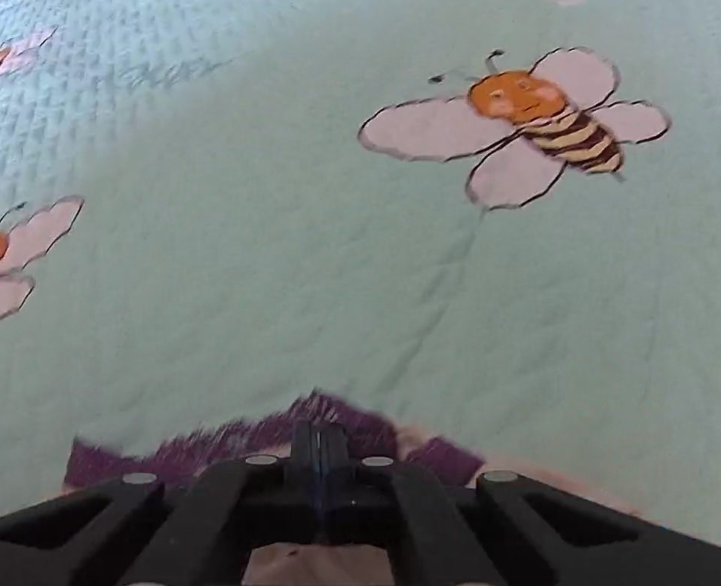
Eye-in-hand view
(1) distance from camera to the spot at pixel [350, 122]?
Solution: Roughly 30.6 centimetres
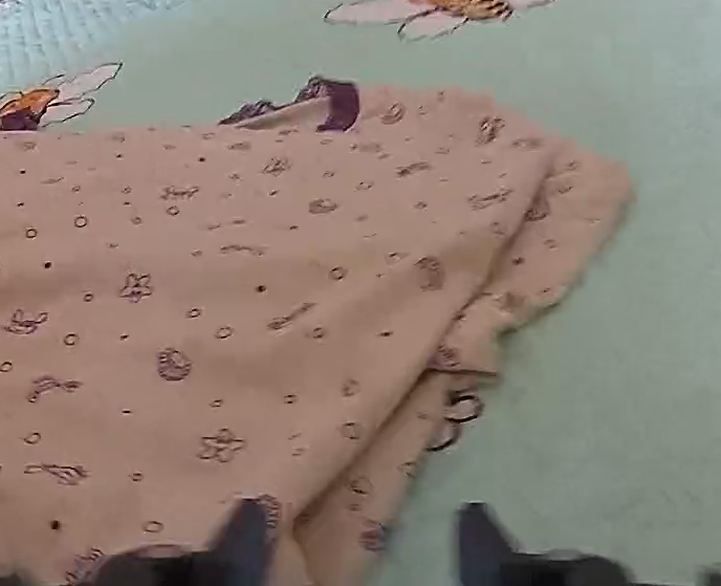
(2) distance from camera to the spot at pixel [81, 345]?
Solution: Roughly 26.7 centimetres
